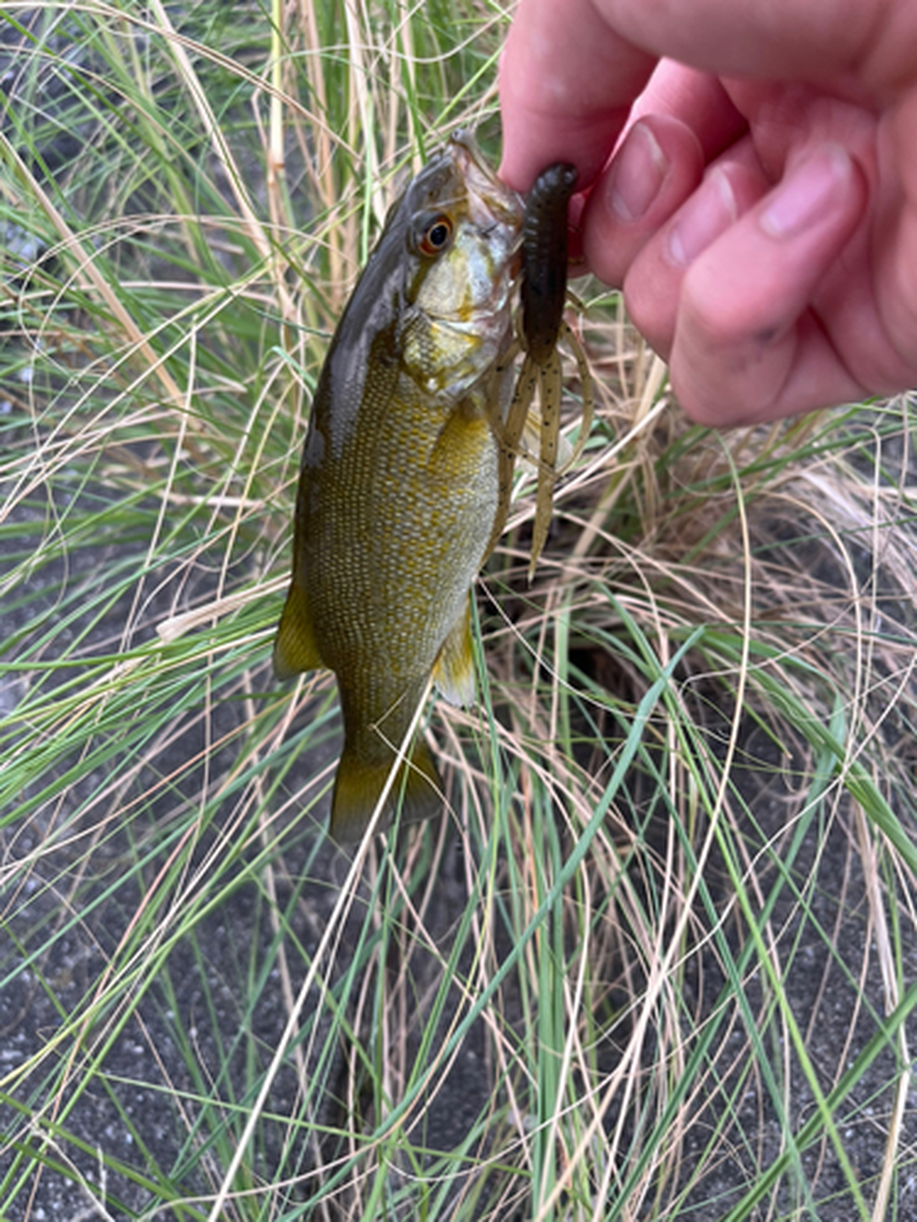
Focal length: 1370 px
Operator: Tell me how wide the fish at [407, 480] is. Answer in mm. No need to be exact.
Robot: I'd estimate 43 mm.
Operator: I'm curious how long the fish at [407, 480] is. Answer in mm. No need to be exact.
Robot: I make the fish at [407, 480] about 156 mm.
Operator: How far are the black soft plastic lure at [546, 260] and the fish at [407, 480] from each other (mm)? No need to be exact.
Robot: Roughly 55 mm in a straight line.
